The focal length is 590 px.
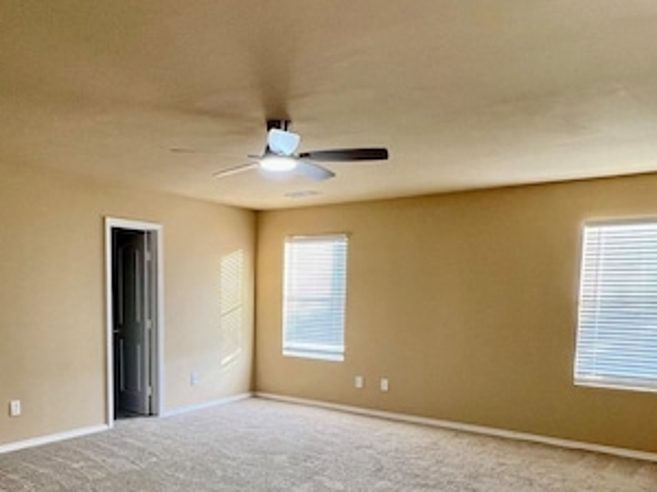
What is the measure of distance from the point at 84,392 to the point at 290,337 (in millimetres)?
2888

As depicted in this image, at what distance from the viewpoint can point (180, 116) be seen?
11.9 ft

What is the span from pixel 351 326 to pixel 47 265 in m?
3.50

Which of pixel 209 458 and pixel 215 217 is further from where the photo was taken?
pixel 215 217

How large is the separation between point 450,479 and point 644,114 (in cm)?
271

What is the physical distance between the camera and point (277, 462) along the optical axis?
15.5 ft

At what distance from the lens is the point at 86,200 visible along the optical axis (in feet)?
18.4

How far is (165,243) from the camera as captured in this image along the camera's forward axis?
646 cm

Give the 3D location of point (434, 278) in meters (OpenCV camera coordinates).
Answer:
(1.08, 0.40, 6.56)

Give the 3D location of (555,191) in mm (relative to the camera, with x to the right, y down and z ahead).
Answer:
(2034, -435, 5999)

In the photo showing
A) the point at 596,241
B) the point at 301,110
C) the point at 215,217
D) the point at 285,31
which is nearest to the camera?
the point at 285,31

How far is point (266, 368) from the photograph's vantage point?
7.72 m

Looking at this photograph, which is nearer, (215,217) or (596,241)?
(596,241)

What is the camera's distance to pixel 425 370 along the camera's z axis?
652cm

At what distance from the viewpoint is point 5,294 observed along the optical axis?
480 centimetres

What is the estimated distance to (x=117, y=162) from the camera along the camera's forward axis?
4864mm

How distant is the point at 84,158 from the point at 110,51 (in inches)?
89.6

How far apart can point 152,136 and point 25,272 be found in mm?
1996

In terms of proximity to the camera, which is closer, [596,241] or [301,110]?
[301,110]

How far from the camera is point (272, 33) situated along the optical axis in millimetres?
2573

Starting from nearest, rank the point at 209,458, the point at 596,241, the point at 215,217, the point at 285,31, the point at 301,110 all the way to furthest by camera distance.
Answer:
the point at 285,31
the point at 301,110
the point at 209,458
the point at 596,241
the point at 215,217

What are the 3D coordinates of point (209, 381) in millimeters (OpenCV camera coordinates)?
(-1480, 1677, 6982)

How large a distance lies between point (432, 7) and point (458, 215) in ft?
13.8
